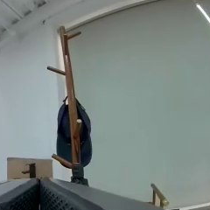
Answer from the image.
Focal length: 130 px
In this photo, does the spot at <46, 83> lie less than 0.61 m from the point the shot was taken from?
No
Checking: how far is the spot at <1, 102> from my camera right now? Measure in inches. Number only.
56
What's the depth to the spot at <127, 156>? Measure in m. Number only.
1.24
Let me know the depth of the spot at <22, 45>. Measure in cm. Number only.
160
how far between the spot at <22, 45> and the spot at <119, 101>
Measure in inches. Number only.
62
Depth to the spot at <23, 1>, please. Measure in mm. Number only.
1371
